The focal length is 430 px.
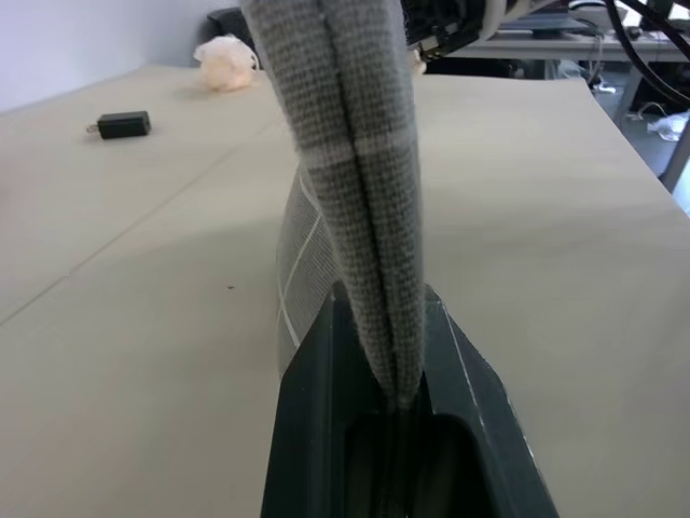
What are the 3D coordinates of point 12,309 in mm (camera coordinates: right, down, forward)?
(-196, 29, 247)

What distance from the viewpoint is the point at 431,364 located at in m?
0.063

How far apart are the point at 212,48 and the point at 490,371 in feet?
2.080

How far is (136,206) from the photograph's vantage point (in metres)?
0.344

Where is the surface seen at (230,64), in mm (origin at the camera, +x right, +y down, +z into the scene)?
(-161, -276, 592)

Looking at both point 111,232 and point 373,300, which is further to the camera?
point 111,232

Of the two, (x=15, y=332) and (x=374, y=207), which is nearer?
(x=374, y=207)

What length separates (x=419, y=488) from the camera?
0.207ft

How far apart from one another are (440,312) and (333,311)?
0.019 meters

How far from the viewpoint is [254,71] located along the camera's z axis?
701mm

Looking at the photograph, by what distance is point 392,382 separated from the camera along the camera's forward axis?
6.1 centimetres

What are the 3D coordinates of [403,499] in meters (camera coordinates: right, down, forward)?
(0.009, 0.038, 0.066)

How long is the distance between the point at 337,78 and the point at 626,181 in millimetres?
394

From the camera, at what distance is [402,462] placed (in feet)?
0.209

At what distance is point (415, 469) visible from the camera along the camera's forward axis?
0.063m

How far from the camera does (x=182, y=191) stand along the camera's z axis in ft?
1.194

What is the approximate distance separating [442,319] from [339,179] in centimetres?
3.2

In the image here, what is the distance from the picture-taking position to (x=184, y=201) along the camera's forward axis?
0.349 metres

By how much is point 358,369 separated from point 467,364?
0.017 metres

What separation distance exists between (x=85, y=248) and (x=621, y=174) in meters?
0.441
